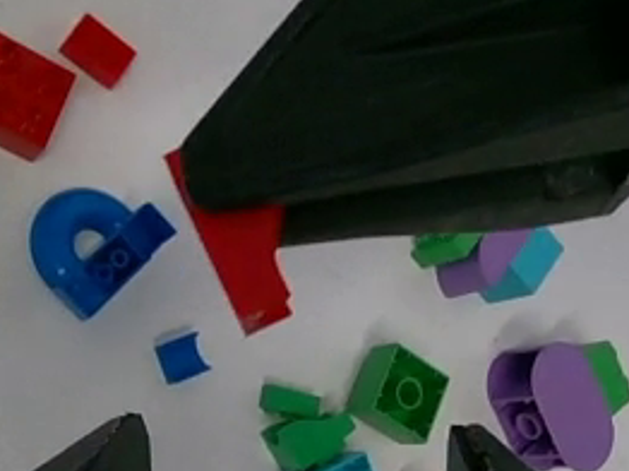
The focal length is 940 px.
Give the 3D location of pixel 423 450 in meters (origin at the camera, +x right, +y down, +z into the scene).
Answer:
(0.049, 0.096, 0.414)

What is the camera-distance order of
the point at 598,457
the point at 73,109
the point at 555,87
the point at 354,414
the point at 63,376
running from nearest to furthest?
1. the point at 555,87
2. the point at 63,376
3. the point at 73,109
4. the point at 354,414
5. the point at 598,457

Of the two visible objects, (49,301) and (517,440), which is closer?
(49,301)

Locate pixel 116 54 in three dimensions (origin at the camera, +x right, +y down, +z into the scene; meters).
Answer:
(-0.075, -0.068, 0.364)

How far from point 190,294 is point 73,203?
0.193 ft

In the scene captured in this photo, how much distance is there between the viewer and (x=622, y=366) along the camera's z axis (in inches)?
19.35

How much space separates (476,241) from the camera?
41.3 cm

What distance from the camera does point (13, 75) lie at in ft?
1.094

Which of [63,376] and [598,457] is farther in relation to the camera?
[598,457]

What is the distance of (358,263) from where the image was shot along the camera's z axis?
416 mm

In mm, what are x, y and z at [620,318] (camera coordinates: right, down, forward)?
(164, 45, 497)

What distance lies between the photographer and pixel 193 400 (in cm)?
36.2

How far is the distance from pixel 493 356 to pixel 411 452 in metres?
0.067

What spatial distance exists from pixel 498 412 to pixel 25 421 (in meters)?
0.213

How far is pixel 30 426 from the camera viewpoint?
328 mm

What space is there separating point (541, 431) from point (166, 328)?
0.180 m

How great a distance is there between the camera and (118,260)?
0.340 meters

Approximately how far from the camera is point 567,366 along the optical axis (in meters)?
0.426

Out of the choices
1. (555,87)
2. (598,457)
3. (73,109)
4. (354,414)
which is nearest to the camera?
(555,87)

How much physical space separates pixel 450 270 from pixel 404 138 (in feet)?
0.908

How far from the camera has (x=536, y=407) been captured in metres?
0.427

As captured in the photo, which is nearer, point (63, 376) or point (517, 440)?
point (63, 376)

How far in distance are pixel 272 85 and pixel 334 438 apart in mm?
238
